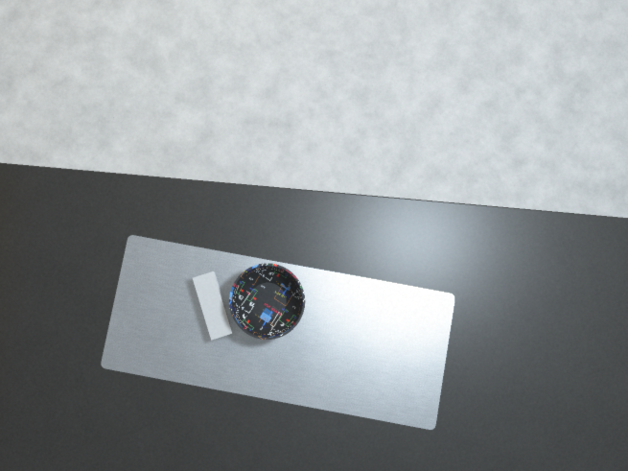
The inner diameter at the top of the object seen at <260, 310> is 4.3 in.
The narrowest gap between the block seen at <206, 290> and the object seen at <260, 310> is 0.6 in.
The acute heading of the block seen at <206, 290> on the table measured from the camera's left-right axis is 72 deg.
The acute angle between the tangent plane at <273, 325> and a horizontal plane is 49 deg.
